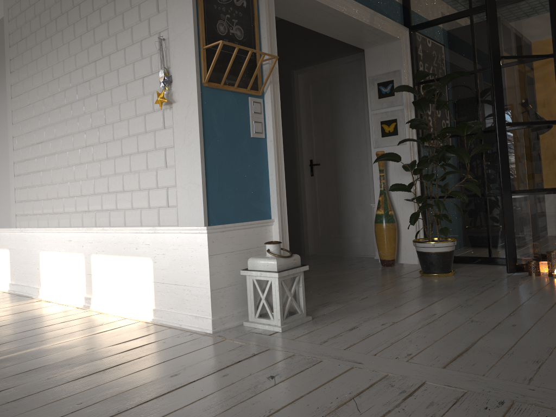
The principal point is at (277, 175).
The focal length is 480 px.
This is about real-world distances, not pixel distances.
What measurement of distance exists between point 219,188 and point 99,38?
153 centimetres

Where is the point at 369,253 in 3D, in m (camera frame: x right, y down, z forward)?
(1.04, 0.88, 5.44)

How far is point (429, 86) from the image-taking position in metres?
4.10

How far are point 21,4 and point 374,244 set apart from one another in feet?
13.7

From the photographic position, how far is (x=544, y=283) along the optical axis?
11.4 feet

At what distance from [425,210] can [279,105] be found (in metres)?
2.28

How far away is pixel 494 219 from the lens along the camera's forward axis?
14.3 ft

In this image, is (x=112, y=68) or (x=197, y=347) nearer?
(x=197, y=347)

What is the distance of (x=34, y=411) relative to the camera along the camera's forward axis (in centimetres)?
177

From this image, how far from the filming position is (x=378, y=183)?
4.96 m

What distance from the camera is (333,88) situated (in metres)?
5.76

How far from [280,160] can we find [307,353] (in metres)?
1.35

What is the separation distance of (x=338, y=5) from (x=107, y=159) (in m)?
2.19

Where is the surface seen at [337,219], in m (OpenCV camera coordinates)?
(0.72, 0.52, 5.73)

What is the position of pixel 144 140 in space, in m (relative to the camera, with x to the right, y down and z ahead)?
(-0.85, -0.22, 3.07)

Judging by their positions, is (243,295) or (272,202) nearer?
(243,295)

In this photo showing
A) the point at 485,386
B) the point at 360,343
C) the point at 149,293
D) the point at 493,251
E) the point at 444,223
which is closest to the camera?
the point at 485,386

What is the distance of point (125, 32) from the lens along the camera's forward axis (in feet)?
10.5

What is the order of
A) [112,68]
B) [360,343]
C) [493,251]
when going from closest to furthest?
[360,343]
[112,68]
[493,251]

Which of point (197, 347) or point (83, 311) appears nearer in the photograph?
point (197, 347)

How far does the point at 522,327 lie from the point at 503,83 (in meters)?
2.22

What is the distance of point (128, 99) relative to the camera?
3194 millimetres

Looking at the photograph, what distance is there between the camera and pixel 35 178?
4.11 metres
